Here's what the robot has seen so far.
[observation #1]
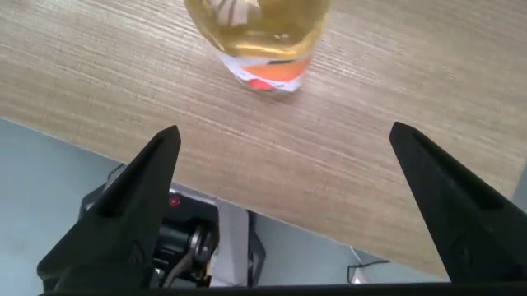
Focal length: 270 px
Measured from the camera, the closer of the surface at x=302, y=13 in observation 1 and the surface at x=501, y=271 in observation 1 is the surface at x=501, y=271 in observation 1.
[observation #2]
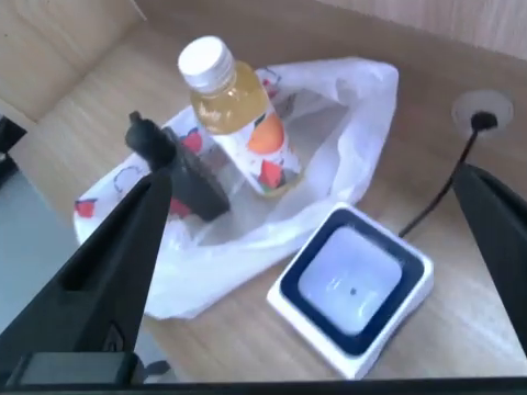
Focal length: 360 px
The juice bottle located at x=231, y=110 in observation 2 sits 285 millimeters from the camera.
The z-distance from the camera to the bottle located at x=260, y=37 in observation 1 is 103 millimeters.
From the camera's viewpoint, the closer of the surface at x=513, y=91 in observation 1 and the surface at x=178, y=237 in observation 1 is the surface at x=513, y=91 in observation 1.
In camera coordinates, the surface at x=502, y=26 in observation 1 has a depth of 234 millimeters.
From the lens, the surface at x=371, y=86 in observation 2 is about 343 millimeters away.
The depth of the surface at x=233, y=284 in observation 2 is 330 millimeters.
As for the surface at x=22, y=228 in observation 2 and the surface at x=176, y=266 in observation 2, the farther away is the surface at x=22, y=228 in observation 2.
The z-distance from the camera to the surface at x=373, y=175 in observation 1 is 247 millimeters.
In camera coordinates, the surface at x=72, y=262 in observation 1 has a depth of 63 millimeters.
